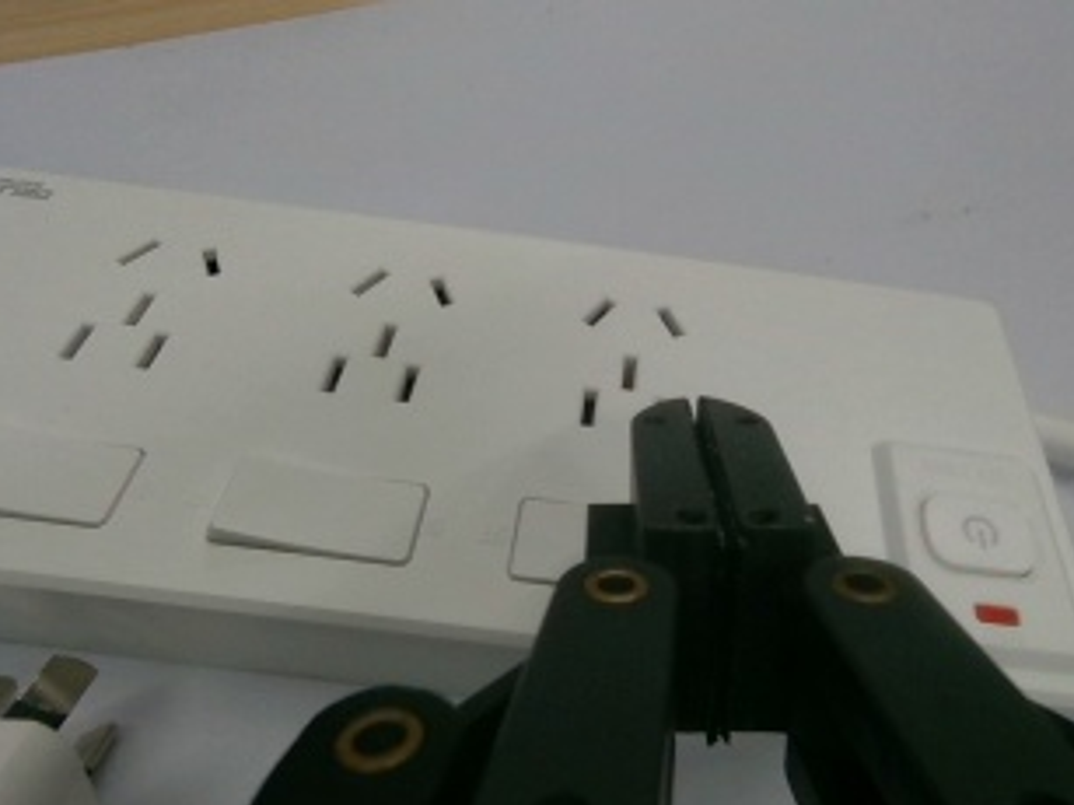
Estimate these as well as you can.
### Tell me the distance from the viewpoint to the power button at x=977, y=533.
Roughly 12.1 cm from the viewpoint.

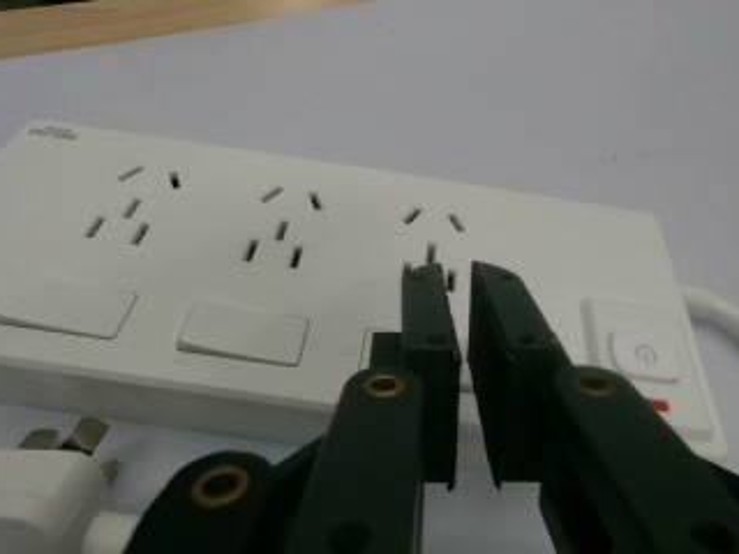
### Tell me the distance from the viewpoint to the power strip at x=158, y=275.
Roughly 13.1 cm from the viewpoint.

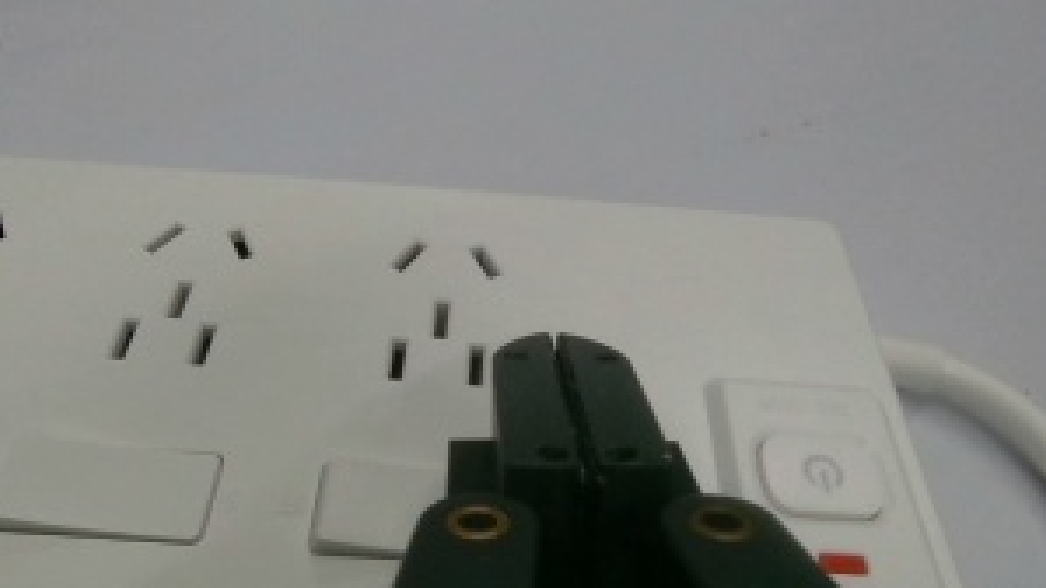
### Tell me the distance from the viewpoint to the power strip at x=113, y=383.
Roughly 11.7 cm from the viewpoint.

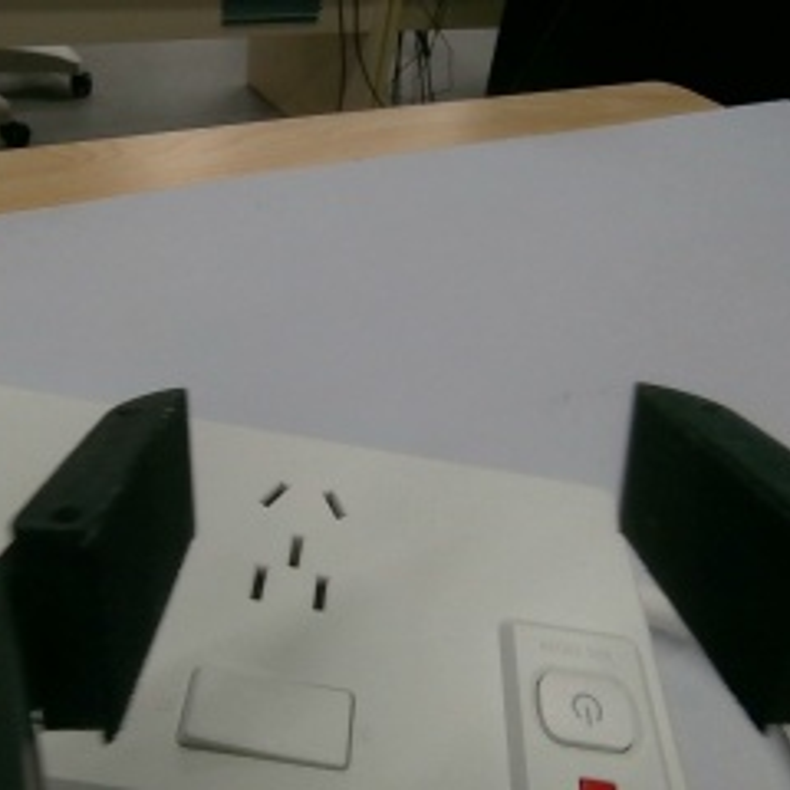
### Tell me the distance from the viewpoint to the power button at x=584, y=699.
Roughly 13.4 cm from the viewpoint.

